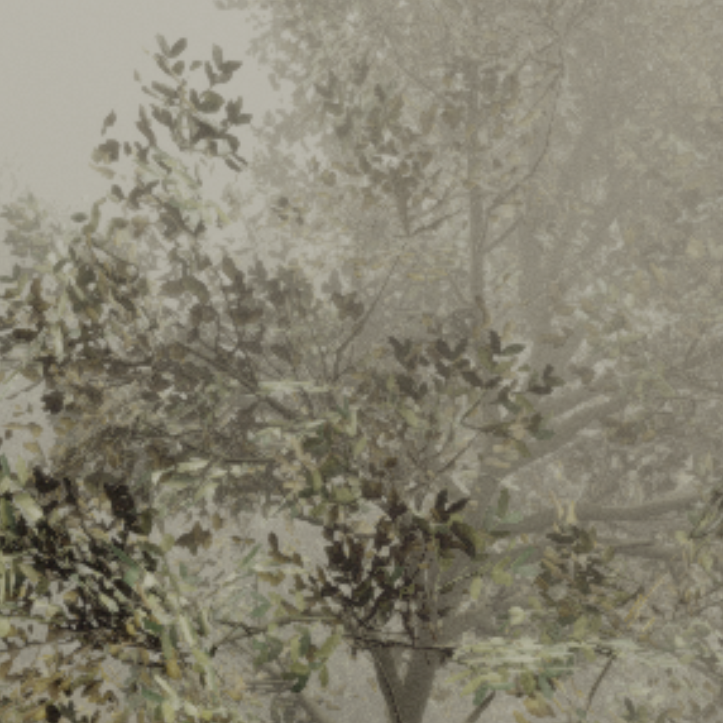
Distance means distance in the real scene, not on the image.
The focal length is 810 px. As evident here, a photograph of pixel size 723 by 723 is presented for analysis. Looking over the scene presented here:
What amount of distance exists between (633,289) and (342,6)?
3775 mm

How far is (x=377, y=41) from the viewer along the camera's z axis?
8129mm

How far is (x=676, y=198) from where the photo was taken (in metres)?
9.25

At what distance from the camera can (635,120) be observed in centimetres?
947

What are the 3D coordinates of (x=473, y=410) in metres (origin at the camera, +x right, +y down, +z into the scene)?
(0.77, 0.36, 5.66)

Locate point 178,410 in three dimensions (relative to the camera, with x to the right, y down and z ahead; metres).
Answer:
(-1.45, 0.40, 6.25)

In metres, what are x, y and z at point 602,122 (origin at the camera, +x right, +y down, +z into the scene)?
(2.75, -2.72, 9.66)

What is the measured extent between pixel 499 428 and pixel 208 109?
276 centimetres

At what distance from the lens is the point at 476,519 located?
26.7ft

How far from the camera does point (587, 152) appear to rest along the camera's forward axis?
9.28m

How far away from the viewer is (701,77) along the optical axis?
8.23 metres

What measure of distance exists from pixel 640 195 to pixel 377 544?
6.14 metres

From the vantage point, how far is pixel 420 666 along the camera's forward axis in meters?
7.46

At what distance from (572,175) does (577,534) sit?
491 cm

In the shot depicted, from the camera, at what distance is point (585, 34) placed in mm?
9267

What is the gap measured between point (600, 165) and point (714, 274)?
6.86ft

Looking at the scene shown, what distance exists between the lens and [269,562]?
225 inches
